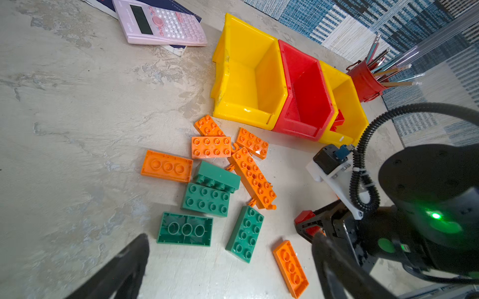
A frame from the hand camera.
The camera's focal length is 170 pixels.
how far left or right do the fingers have to go to be in line with the orange lego seen at (285,256)
=> Right by 8.8 centimetres
Hey, is the hand aimed at the orange plate seen at (207,146) to within about 3 centimetres? Return a boolean.
=> False
how far do the fingers have to go forward to get to the orange lego seen at (285,256)
=> 9.9 centimetres
Which way is the red container seen at (306,113), left or right of the gripper jaws?
=> Right
